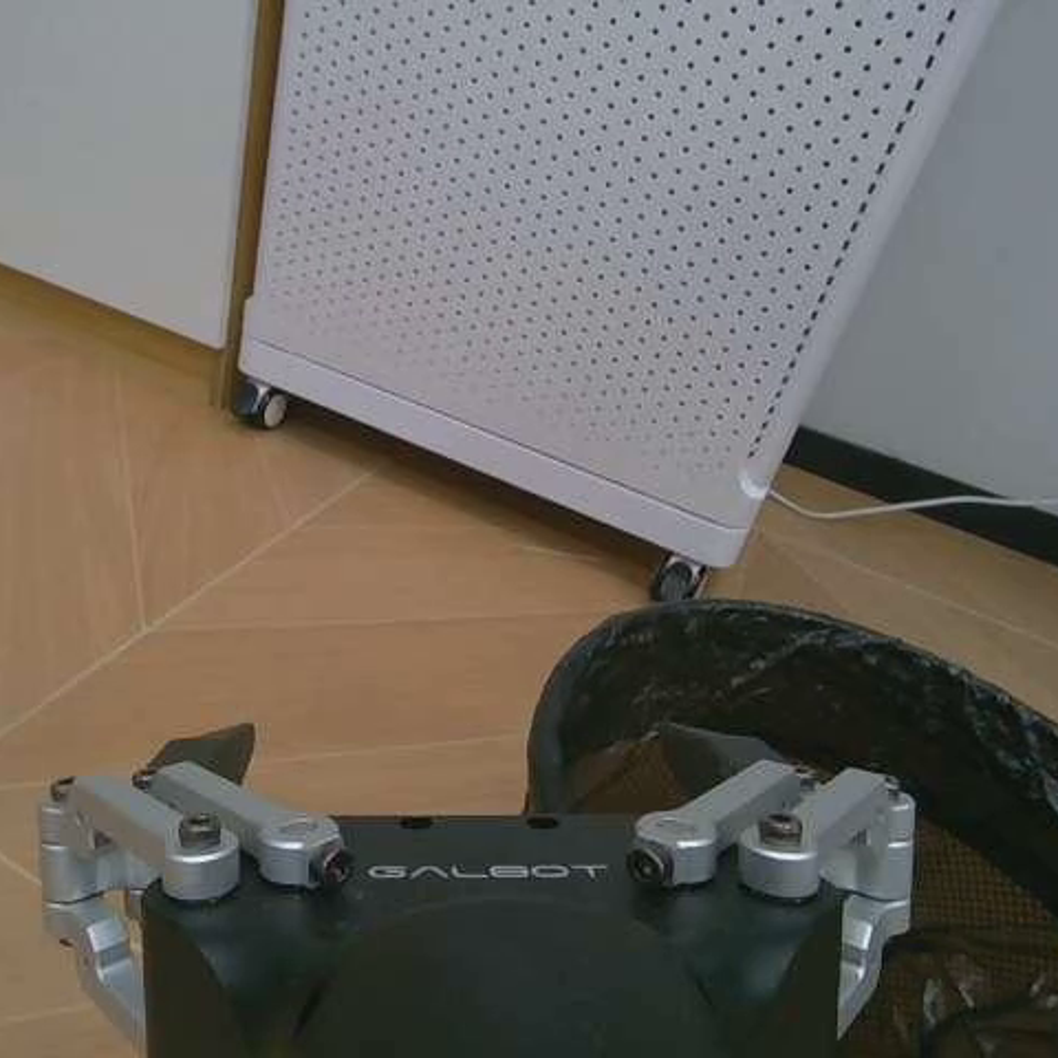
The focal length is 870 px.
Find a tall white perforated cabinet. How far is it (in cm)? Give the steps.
Position in the image: (589, 245)
Endpoints: (278, 59), (853, 308)
Size in pixels = √((853 − 278)² + (308 − 59)²) = 627 px
True size ≈ 54.3 cm
Depth = focal length × true size / size in pixels = 870 × 54.3 / 627 = 75.3 cm
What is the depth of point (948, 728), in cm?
35.7
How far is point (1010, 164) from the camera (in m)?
0.961
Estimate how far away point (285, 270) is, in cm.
87.6
